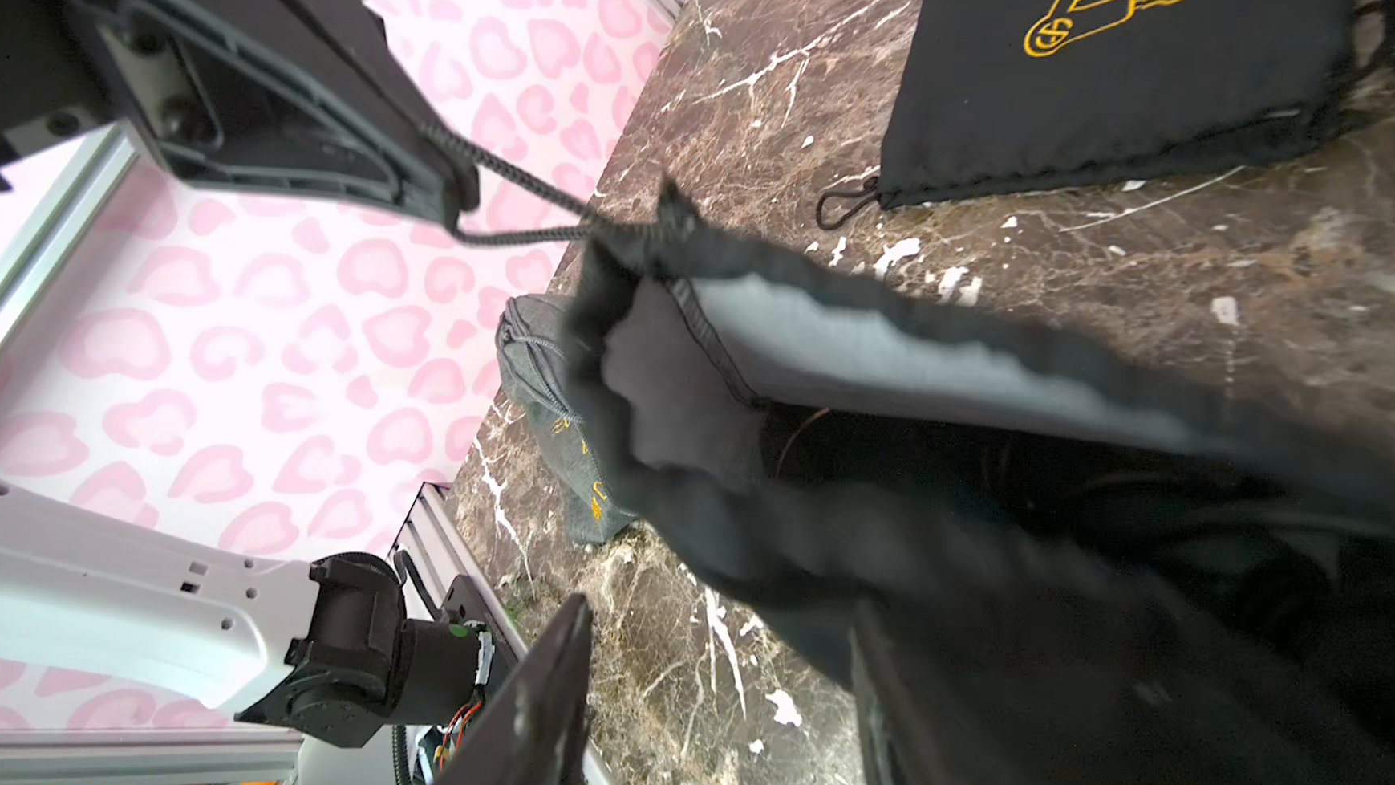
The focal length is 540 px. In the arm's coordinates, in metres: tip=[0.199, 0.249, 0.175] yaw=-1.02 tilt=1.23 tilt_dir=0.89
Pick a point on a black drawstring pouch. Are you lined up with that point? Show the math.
Black drawstring pouch: at (1137, 26)
Where the gripper would land if it went straight down: (1048, 686)
Gap right in the image: about 0.129 m
Gap up in the image: about 0.255 m
Image right, in the arm's axes = (cos(yaw), sin(yaw)) = (cos(-1.02), sin(-1.02)) = (0.523, -0.852)
Image up, in the arm's axes = (-sin(yaw), cos(yaw)) = (0.852, 0.523)
Move = gap right * image right + gap up * image up = 0.129 * (0.523, -0.852) + 0.255 * (0.852, 0.523) = (0.285, 0.023) m
New position = tip + move = (0.199, 0.249) + (0.285, 0.023) = (0.484, 0.272) m
Length of the move = sqrt(0.285^2 + 0.023^2) = 0.286 m
Lined up (within 0.02 m)? 0.286 >= 0.02, so no
